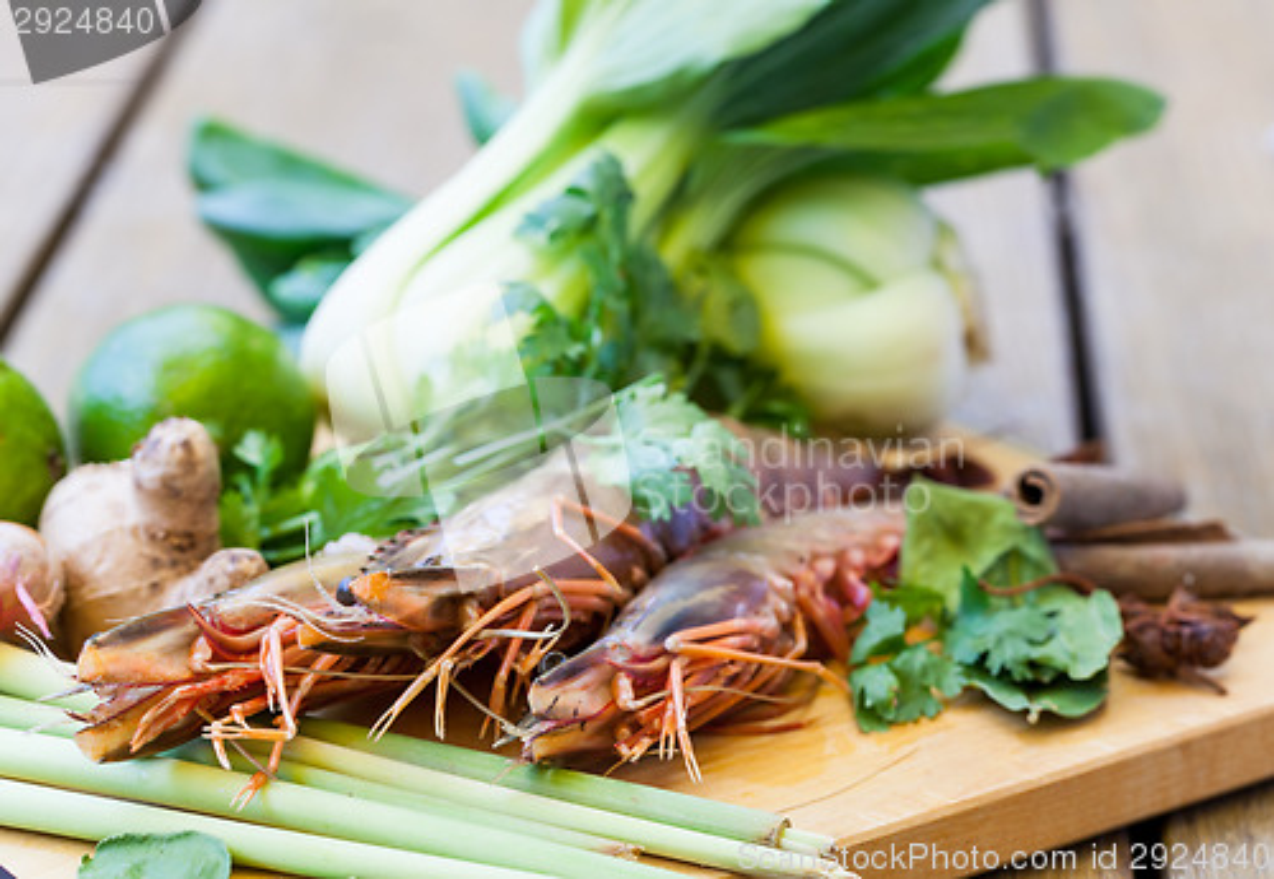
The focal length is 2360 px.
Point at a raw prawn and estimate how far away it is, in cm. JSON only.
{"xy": [714, 635], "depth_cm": 48.1}
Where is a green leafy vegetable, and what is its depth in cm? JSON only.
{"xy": [972, 128], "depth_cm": 61.7}
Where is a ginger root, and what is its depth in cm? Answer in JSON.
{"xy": [141, 531], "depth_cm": 49.6}
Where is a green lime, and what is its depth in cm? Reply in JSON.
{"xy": [192, 385], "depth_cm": 53.2}
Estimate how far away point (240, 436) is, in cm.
54.1
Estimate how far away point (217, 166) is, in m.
0.674
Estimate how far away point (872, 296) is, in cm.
61.3
